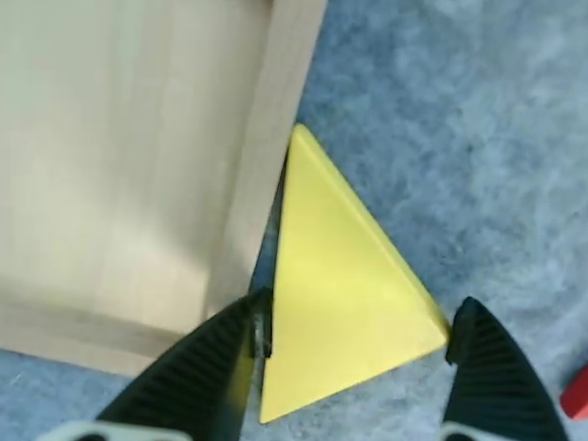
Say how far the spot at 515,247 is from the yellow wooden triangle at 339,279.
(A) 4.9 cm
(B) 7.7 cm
A
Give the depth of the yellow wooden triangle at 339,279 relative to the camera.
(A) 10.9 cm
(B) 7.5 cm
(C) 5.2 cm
A
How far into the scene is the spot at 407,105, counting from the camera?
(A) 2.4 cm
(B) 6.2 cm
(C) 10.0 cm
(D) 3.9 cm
C
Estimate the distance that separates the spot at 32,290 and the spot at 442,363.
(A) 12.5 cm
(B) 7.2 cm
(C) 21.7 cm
A
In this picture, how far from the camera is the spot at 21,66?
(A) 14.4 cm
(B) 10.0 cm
B
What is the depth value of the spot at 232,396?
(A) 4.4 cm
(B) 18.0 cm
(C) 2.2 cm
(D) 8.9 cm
D
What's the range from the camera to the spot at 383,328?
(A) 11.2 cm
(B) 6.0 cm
A
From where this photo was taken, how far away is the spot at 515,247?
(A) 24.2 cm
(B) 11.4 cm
B
